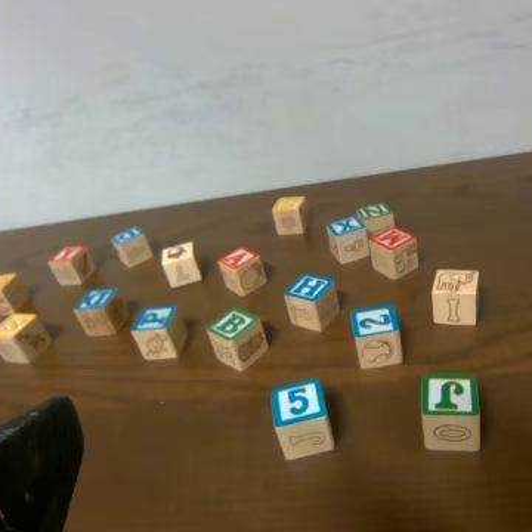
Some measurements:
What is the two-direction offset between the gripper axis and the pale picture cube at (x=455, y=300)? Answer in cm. 9.8 centimetres right / 9.4 centimetres down
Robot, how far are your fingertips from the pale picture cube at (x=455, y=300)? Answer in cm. 26.5 centimetres
